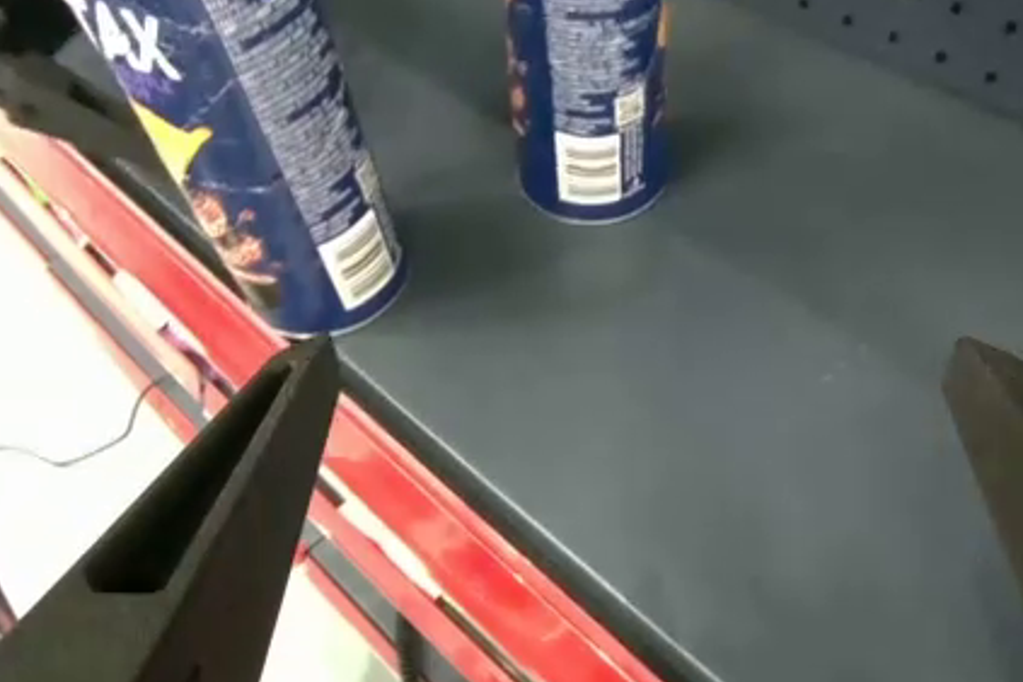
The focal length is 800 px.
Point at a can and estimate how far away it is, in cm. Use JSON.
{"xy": [201, 22], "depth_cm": 19.3}
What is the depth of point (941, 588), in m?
0.232
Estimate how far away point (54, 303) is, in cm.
154.0
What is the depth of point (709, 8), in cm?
41.6
